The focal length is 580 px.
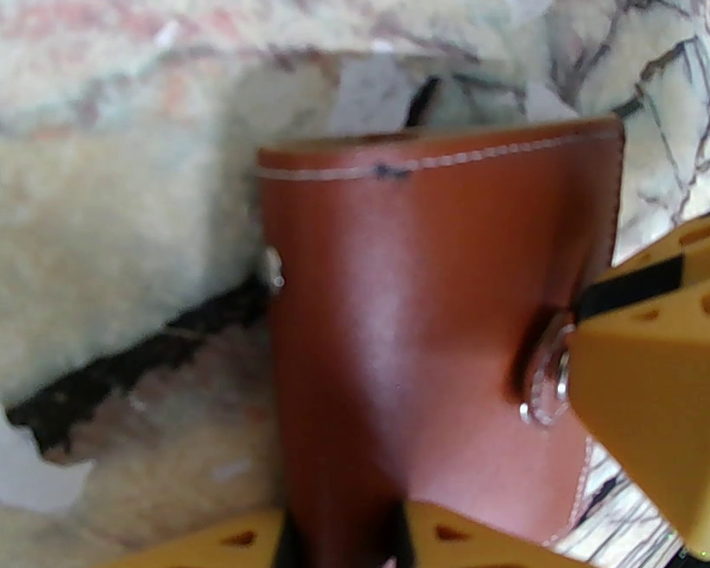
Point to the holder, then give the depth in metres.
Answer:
(429, 298), 0.077 metres

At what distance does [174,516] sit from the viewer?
0.265ft

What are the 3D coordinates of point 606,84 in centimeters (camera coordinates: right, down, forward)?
(5.9, -4.5, 11.9)

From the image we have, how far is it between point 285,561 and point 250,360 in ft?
0.106

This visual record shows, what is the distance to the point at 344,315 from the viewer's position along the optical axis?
70 mm

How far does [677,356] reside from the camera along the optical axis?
0.223 feet

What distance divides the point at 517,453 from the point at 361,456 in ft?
0.134

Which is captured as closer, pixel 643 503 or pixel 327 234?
pixel 327 234

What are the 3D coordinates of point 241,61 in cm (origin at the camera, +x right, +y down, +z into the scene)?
(-1.5, -2.8, 6.9)

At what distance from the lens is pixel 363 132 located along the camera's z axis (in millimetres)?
83

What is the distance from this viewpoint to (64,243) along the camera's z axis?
62mm

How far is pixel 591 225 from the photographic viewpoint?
0.099 m

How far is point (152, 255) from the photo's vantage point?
69 millimetres

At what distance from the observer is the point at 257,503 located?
90mm

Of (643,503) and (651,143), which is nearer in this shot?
(651,143)

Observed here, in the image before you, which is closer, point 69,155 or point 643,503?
point 69,155

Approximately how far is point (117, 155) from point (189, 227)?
0.014m
